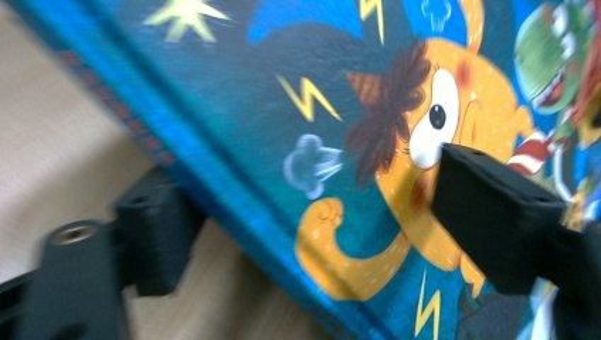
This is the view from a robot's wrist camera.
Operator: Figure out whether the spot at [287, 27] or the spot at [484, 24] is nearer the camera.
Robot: the spot at [287, 27]
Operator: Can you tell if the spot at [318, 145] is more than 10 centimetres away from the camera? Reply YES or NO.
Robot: NO
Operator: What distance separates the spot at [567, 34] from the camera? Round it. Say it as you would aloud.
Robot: fifteen centimetres
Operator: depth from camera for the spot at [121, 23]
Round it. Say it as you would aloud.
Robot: seven centimetres
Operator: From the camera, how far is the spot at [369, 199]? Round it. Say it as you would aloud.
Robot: nine centimetres
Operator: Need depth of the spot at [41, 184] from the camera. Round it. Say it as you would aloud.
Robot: twelve centimetres
